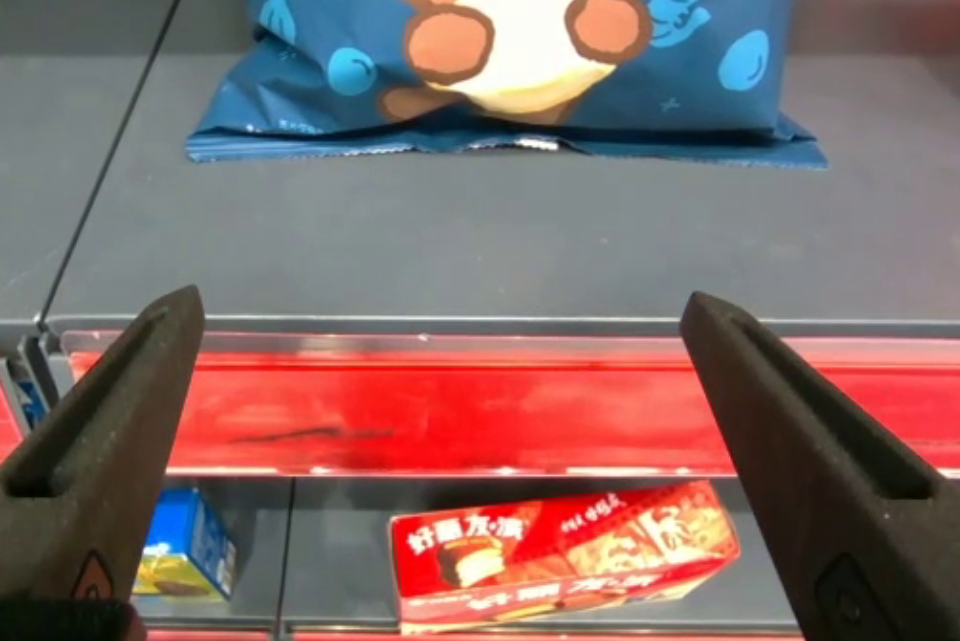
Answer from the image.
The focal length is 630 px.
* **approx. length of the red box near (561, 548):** 0.241 m
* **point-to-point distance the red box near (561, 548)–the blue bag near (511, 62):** 0.352 m
